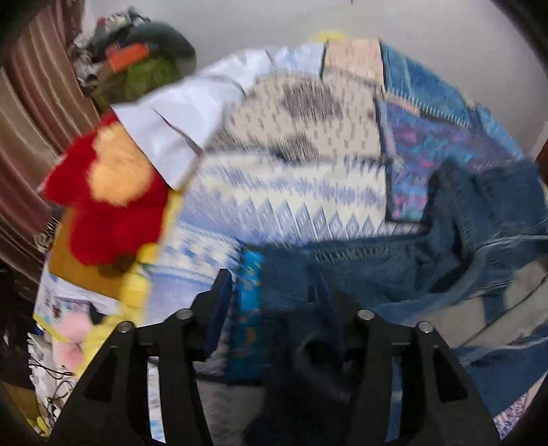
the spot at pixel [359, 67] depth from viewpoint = 33.1 centimetres
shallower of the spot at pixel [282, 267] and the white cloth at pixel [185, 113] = the spot at pixel [282, 267]
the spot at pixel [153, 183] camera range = 24.9 centimetres
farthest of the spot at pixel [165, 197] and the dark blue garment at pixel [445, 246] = the spot at pixel [165, 197]
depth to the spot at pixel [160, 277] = 14.7 centimetres
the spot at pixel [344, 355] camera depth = 6.3 centimetres
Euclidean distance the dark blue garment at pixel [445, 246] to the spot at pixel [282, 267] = 14.9 centimetres
